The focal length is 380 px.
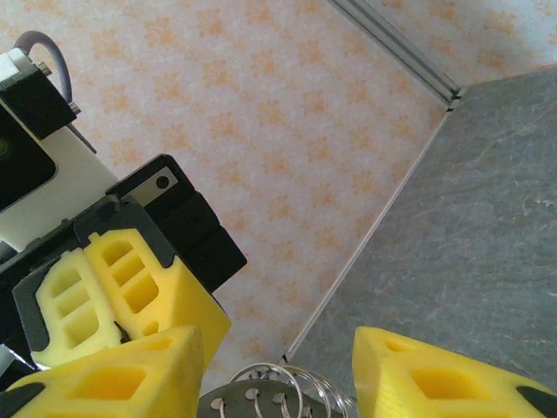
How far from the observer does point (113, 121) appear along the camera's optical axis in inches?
26.85

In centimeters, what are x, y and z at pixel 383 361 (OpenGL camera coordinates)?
(2.0, -2.9, -7.2)

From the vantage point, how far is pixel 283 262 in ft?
2.634

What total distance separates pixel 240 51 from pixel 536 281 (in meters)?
0.593

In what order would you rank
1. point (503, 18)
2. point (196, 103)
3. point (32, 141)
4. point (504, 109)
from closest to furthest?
1. point (32, 141)
2. point (503, 18)
3. point (504, 109)
4. point (196, 103)

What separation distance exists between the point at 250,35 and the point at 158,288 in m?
0.683

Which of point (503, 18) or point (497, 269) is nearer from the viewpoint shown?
point (497, 269)

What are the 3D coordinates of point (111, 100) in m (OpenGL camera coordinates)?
(-0.300, 0.195, -0.675)

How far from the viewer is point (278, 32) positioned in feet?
2.343

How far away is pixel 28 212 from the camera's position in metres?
0.157

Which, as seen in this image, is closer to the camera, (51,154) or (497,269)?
(51,154)

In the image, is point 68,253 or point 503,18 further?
point 503,18

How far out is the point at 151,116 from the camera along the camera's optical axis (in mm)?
694

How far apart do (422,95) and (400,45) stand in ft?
0.393

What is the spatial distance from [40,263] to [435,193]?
1.963 ft

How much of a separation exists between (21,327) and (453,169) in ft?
2.038

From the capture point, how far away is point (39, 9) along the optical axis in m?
0.625

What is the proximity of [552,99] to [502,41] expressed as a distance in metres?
0.133

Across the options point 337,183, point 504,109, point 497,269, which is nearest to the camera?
point 497,269

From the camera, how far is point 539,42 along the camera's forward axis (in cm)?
54.2

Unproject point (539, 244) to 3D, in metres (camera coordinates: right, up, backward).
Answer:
(0.290, -0.039, -0.419)

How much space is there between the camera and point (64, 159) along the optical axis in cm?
15.7

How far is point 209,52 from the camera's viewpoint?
27.38 inches
